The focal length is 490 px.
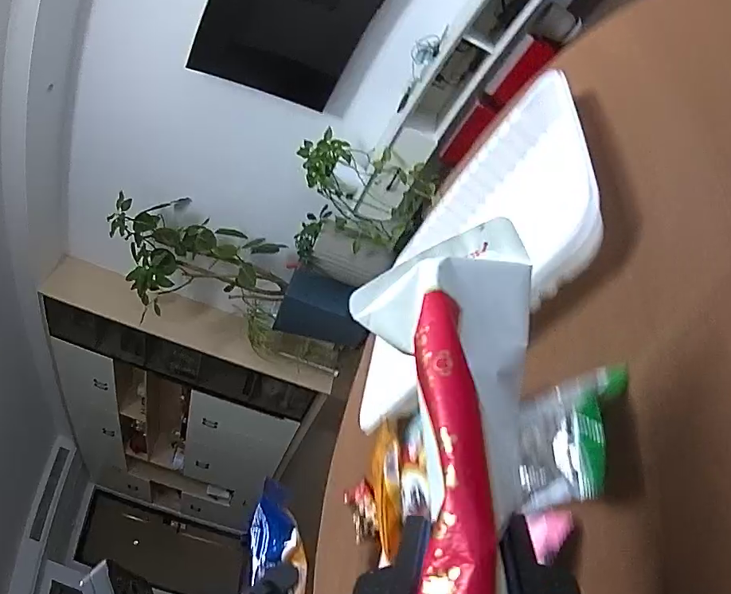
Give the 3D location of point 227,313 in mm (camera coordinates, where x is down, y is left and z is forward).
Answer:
(77, 918, 3176)

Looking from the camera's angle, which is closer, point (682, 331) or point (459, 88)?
point (682, 331)

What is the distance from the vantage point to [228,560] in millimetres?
4618

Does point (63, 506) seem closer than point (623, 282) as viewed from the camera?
No

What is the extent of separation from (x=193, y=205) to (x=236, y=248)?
367 mm

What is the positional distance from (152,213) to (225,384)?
4.337ft

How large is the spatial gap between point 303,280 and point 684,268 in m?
2.485

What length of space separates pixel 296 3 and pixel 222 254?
4.548 ft

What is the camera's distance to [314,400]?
131.37 inches

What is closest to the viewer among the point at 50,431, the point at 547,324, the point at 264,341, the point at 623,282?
the point at 623,282

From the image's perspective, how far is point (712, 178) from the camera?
0.146 meters

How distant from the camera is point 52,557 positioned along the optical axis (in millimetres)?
3823

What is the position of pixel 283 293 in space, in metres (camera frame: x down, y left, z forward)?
(-0.031, 0.470, 2.782)

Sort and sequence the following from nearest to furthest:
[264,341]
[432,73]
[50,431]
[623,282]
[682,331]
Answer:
[682,331]
[623,282]
[432,73]
[264,341]
[50,431]

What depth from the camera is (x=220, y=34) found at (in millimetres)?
1956

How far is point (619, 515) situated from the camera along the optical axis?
0.448 feet

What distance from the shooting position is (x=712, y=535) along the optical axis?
0.100 meters

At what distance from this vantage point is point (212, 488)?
14.542ft

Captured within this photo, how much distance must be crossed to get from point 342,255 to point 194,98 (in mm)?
1135

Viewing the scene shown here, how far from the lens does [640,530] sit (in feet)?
0.413

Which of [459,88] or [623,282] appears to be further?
[459,88]

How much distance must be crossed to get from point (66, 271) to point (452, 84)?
2.730 m

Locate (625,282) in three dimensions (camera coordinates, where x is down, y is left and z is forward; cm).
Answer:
(-0.9, -10.1, 17.5)
